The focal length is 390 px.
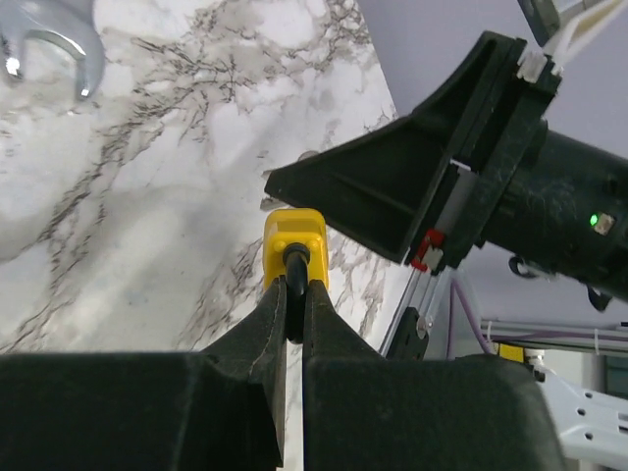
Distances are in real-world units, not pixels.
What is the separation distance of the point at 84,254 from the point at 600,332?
737 mm

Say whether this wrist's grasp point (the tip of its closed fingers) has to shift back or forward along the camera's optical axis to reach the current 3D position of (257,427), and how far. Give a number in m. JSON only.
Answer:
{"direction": "back", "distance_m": 0.090}

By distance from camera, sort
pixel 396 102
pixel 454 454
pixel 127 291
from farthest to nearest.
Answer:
pixel 396 102 → pixel 127 291 → pixel 454 454

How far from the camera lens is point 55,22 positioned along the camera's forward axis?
191 millimetres

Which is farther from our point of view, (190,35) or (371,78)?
(371,78)

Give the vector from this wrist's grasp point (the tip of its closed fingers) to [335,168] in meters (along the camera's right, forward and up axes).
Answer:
(0.015, 0.041, 0.054)

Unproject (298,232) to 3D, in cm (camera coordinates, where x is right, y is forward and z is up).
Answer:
(-0.7, 15.2, 0.3)

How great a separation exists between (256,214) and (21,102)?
0.512 feet

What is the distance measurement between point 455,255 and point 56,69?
214 millimetres

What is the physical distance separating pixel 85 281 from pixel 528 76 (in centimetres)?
22.2

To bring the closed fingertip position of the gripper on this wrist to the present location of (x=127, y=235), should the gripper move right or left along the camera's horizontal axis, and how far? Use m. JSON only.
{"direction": "left", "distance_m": 0.101}

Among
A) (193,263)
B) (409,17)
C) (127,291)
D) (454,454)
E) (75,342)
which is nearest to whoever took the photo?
(454,454)

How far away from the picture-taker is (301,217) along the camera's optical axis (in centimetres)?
16.2

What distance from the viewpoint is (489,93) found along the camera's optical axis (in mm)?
151

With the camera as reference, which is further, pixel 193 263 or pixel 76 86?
pixel 193 263

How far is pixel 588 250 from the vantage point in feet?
0.513

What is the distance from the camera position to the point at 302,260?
0.145m

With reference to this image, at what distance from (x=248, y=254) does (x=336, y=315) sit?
0.624 ft

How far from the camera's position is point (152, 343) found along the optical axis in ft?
0.740

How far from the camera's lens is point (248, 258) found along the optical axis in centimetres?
28.8

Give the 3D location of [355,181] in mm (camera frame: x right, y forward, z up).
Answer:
(19, 187, 29)

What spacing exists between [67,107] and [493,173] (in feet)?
0.679

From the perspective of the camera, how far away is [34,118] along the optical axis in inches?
7.24

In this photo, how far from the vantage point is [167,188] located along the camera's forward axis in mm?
238

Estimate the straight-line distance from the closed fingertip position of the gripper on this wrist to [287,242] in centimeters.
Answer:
1.9

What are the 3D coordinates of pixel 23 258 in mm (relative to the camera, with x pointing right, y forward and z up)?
(-137, 178, -9)

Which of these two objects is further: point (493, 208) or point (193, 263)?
point (193, 263)
